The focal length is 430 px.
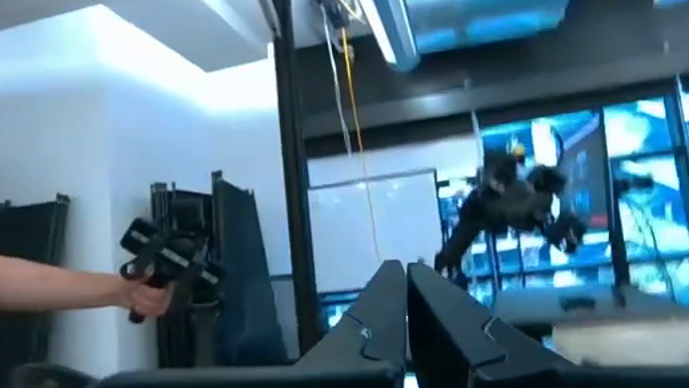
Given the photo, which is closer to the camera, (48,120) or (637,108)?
(48,120)

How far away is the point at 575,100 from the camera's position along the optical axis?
286.5cm

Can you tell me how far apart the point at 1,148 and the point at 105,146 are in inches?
23.70

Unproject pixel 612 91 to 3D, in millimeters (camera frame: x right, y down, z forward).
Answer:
(1791, -688, 2772)

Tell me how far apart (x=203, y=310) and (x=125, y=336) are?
1605 millimetres

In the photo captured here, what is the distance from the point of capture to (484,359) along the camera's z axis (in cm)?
6.0

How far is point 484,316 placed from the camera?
0.241 feet

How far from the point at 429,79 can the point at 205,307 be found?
2507 millimetres

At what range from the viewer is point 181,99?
2779mm

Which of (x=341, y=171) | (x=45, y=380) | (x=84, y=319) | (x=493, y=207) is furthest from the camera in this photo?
(x=341, y=171)

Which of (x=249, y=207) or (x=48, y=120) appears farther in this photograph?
(x=249, y=207)

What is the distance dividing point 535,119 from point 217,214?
221.3 cm

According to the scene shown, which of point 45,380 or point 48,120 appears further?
point 48,120

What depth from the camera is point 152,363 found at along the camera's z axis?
2.37m

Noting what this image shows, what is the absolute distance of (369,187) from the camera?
11.382 ft

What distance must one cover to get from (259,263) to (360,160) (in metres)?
1.18

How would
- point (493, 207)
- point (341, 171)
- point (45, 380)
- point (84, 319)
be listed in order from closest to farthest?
point (493, 207), point (45, 380), point (84, 319), point (341, 171)

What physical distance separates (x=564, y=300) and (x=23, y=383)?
1488 mm

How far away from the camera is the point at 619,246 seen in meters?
1.41

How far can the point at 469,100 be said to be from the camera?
2.96 meters

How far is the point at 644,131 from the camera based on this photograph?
2759 millimetres

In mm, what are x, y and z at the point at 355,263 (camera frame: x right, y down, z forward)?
(90, 549, 3411)

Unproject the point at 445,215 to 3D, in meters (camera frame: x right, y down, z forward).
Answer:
(0.788, 0.165, 3.299)
